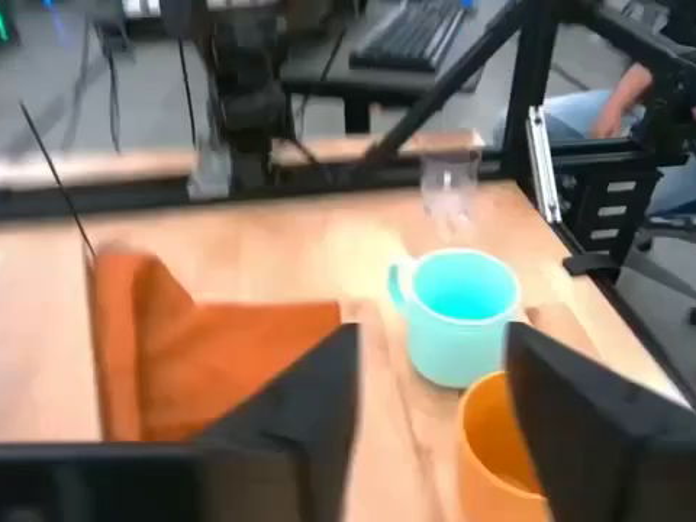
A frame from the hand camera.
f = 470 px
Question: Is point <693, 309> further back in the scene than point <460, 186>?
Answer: Yes.

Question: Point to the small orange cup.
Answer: <496, 434>

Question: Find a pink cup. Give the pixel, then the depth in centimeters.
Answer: I can't find the pink cup in this picture.

